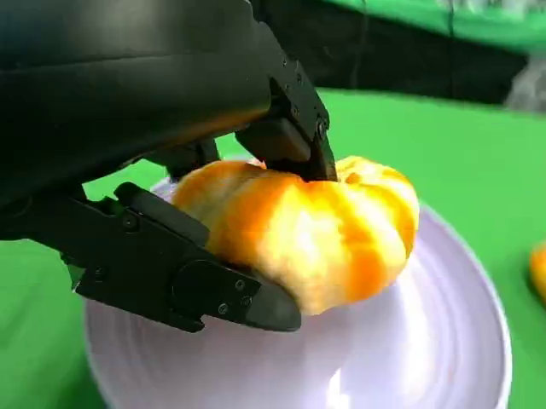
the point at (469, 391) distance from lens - 0.14 meters
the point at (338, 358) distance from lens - 0.15 meters
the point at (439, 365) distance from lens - 0.15 meters
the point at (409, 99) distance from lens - 0.46 meters
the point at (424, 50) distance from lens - 0.71 meters
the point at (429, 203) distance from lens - 0.27 meters
